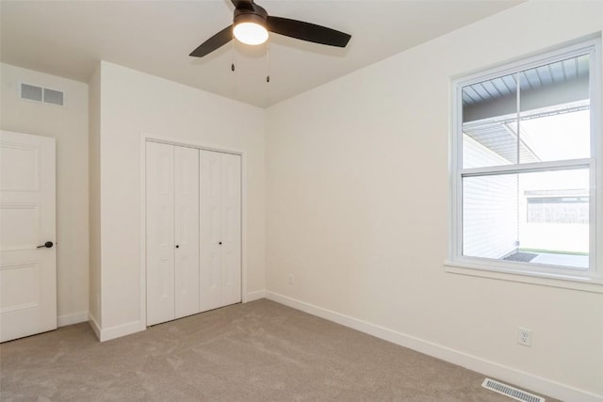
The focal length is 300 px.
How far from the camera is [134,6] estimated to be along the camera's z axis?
2.25 meters

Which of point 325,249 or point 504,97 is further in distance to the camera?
point 325,249

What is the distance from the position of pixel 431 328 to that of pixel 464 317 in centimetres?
32

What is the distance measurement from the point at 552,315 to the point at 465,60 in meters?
2.06

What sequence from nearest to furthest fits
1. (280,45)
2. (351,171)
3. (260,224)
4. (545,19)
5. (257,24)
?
(257,24), (545,19), (280,45), (351,171), (260,224)

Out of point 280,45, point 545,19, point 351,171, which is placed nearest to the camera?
point 545,19

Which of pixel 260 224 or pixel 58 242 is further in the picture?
pixel 260 224

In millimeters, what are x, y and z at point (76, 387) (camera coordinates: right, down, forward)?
(-1678, 1393, 2225)

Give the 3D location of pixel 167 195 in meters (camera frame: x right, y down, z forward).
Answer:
(-1.58, -0.07, 3.51)

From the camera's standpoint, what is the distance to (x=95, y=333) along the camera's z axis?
313 cm

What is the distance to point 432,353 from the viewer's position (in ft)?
8.68

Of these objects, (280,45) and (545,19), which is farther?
(280,45)

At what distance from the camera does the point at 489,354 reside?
236 cm

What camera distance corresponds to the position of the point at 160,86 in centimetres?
345

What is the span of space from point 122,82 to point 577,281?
4.32m

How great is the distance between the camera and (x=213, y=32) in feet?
8.49

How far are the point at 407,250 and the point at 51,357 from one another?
3370mm

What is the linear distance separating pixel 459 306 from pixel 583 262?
2.96 feet

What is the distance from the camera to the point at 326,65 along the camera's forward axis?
316cm

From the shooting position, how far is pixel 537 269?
2.21 metres

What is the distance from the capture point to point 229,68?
3.21 meters

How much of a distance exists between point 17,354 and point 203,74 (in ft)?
10.6

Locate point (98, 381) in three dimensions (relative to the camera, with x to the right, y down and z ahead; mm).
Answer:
(-1564, 1393, 2295)
